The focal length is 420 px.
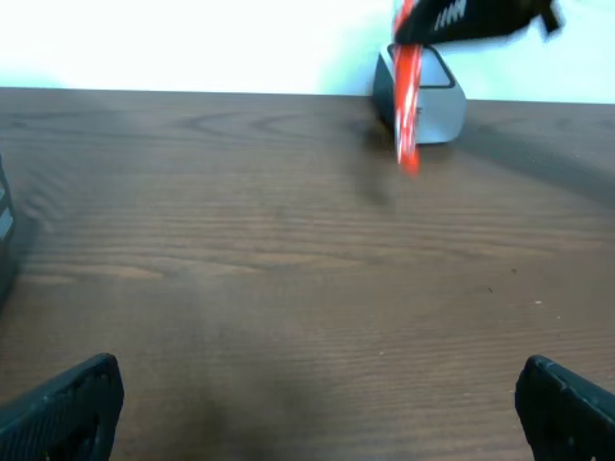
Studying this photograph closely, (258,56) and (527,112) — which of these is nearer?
(258,56)

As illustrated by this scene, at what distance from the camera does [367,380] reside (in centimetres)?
26.3

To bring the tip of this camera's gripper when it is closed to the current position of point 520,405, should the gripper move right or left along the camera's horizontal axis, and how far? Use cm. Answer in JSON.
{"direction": "right", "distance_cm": 4.7}

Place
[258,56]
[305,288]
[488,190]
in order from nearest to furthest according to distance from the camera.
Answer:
[305,288]
[488,190]
[258,56]

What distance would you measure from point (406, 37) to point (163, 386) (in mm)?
295

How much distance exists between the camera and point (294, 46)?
1.852ft

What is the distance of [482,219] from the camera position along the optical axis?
407 mm

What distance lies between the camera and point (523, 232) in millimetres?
396

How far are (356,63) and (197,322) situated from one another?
0.45 m

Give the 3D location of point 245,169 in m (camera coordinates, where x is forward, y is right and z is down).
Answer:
(0.437, -0.065, -0.063)

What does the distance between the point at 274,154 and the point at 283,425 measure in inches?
11.89

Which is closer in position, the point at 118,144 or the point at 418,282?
the point at 418,282

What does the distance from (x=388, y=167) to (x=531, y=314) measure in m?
0.22

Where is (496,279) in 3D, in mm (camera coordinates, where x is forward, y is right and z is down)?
(343, 158, 41)

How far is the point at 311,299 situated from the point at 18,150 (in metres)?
0.35

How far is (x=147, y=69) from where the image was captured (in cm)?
55.8

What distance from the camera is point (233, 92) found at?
58.3 centimetres

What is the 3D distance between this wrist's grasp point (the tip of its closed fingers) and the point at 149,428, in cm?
17.8

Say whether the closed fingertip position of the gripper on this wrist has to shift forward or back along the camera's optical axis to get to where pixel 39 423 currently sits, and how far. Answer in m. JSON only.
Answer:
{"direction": "back", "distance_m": 0.022}

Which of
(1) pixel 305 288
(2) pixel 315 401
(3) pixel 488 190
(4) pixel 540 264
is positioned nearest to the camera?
(2) pixel 315 401

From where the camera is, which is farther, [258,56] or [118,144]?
[258,56]

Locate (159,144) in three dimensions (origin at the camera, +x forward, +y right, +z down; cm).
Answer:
(46.2, -16.3, -9.5)

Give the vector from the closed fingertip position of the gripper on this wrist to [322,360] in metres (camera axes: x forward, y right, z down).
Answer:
(0.176, 0.008, 0.051)

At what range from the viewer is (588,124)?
61.7 centimetres

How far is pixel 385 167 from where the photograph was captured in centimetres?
46.7

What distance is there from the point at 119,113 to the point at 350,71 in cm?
31.5

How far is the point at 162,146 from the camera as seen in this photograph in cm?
45.8
